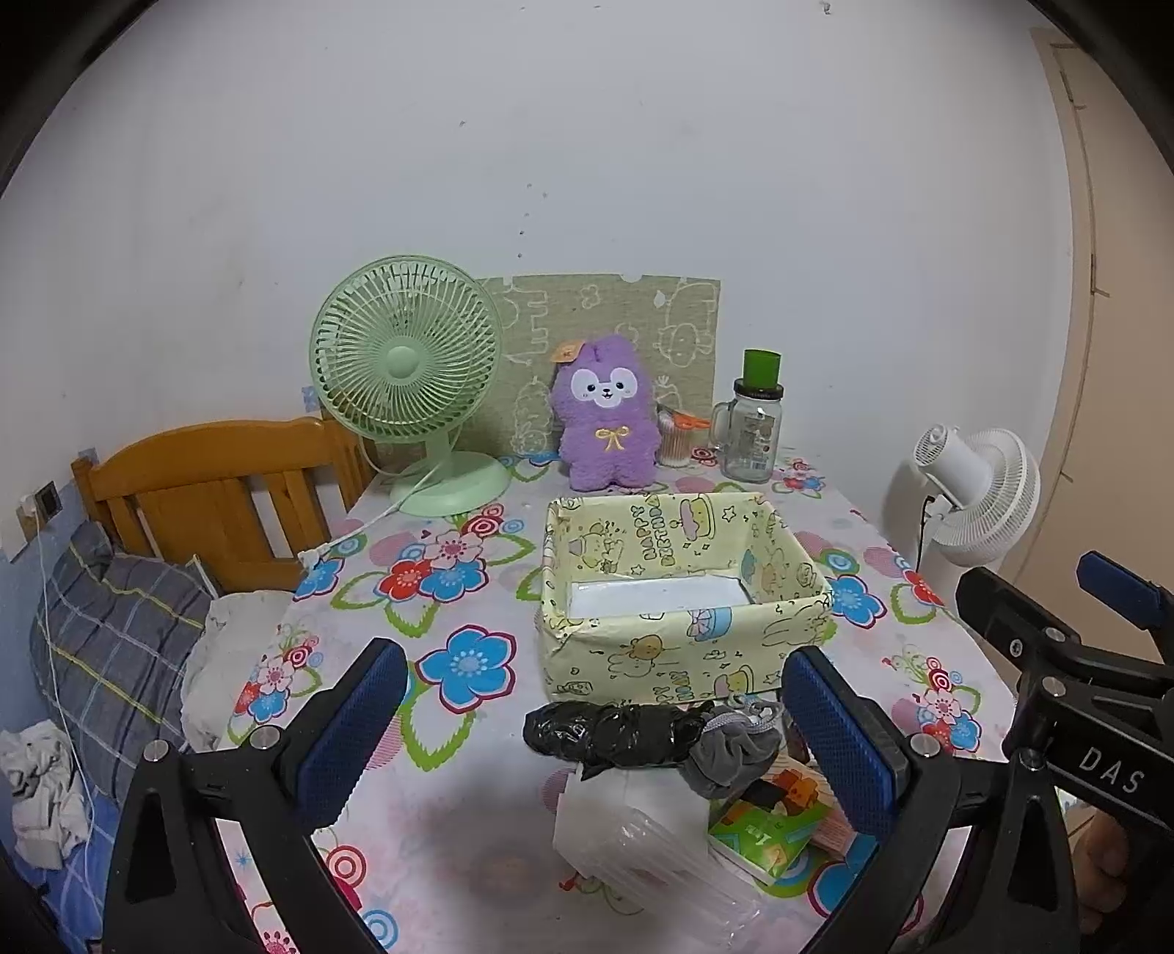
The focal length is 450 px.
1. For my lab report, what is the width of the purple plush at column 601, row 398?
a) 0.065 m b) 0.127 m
b
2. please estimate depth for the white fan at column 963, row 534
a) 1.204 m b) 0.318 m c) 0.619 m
c
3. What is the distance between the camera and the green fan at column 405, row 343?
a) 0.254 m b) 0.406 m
b
